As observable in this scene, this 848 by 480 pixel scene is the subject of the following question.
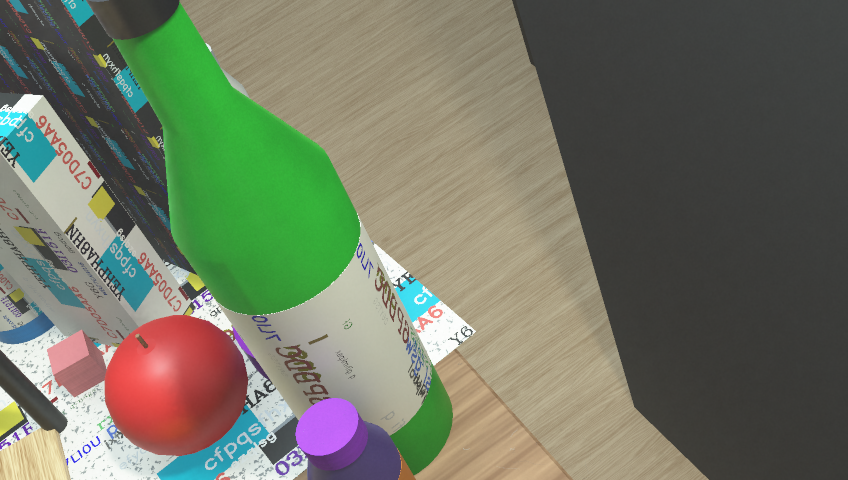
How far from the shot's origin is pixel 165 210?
66.5cm

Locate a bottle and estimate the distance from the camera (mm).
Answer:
(278, 239), 437 mm

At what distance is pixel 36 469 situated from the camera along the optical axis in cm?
64.3

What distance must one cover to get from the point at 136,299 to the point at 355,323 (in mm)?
224

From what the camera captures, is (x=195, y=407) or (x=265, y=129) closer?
(x=265, y=129)

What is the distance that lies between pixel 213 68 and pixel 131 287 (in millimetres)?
274

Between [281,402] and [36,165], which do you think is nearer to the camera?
[36,165]

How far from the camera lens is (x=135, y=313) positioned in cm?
65.6

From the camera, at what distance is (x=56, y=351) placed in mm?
679

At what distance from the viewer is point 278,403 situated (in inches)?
24.72

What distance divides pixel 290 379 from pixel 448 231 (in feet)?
4.926

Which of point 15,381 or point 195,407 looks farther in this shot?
point 15,381

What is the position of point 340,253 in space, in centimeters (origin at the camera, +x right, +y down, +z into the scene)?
(-3.6, 0.6, 46.3)

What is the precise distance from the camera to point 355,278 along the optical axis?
18.74 inches

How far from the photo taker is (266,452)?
60.6 centimetres

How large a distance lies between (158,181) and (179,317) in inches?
3.37

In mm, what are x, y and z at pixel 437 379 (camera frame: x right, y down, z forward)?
(7, 74, 568)

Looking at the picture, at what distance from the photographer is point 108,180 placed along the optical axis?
688mm
